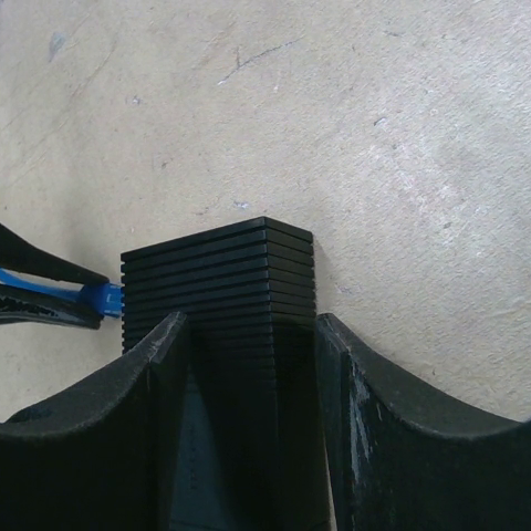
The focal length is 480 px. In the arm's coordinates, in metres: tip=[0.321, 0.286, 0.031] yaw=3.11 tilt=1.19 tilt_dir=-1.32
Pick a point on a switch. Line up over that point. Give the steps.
Switch: pixel (222, 271)
Going straight down, the gripper lands at: (251, 357)
Gap right in the image ≈ -0.003 m
Gap up in the image ≈ 0.024 m
Image right, in the arm's axes = (cos(yaw), sin(yaw)) = (cos(3.11), sin(3.11)) = (-1.000, 0.032)
Image up, in the arm's axes = (-sin(yaw), cos(yaw)) = (-0.032, -1.000)
Move = gap right × image right + gap up × image up = -0.003 × (-1.000, 0.032) + 0.024 × (-0.032, -1.000) = (0.002, -0.024) m
Target = tip + move = (0.321, 0.286) + (0.002, -0.024) = (0.323, 0.262) m
Length of the move = √(0.002² + (-0.024)²) = 0.024 m
Lined up already (within 0.02 m)? 0.024 ≥ 0.02, so no
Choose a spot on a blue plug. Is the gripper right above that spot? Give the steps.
Blue plug: pixel (103, 297)
Going straight down, the gripper lands at: (251, 357)
Gap right in the image ≈ -0.074 m
Gap up in the image ≈ 0.029 m
Image right, in the arm's axes = (cos(yaw), sin(yaw)) = (cos(3.11), sin(3.11)) = (-1.000, 0.032)
Image up, in the arm's axes = (-sin(yaw), cos(yaw)) = (-0.032, -1.000)
Move = gap right × image right + gap up × image up = -0.074 × (-1.000, 0.032) + 0.029 × (-0.032, -1.000) = (0.073, -0.031) m
Target = tip + move = (0.321, 0.286) + (0.073, -0.031) = (0.394, 0.255) m
Length of the move = √(0.073² + (-0.031)²) = 0.079 m
Lined up (within 0.02 m)? 0.079 ≥ 0.02, so no
